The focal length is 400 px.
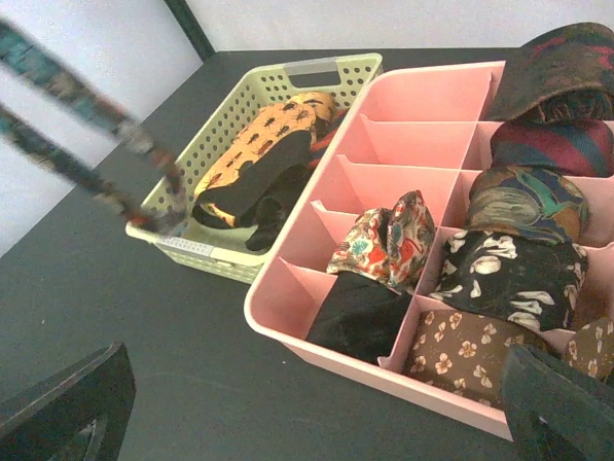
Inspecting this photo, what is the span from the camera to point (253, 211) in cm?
42.2

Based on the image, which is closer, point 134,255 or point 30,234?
point 134,255

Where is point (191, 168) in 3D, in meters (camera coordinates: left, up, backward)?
(0.143, 0.077, -0.499)

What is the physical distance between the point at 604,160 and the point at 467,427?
21.7 centimetres

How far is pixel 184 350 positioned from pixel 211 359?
37 mm

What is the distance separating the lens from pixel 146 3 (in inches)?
32.50

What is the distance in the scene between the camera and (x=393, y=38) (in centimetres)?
63.0

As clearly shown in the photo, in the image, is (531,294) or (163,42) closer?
(531,294)

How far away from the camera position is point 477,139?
1.157 ft

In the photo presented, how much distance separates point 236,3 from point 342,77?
414mm

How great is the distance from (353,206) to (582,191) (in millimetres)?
191

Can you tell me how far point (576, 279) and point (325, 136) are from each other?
12.88 inches

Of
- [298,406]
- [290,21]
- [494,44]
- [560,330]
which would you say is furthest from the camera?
[290,21]

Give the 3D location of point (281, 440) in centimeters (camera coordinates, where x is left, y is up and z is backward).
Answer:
(2.0, -16.7, -31.9)

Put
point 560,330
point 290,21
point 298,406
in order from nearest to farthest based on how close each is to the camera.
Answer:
point 560,330, point 298,406, point 290,21

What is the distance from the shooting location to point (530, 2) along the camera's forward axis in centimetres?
48.0

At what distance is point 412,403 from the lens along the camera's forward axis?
29.7 centimetres

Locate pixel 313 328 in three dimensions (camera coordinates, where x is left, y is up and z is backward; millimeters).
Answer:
(-4, -68, -278)

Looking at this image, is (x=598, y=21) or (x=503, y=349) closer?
(x=503, y=349)

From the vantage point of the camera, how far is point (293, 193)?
0.389 m

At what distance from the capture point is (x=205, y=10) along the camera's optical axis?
841mm

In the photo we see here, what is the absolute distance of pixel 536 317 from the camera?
0.229m

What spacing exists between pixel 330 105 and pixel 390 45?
217 mm
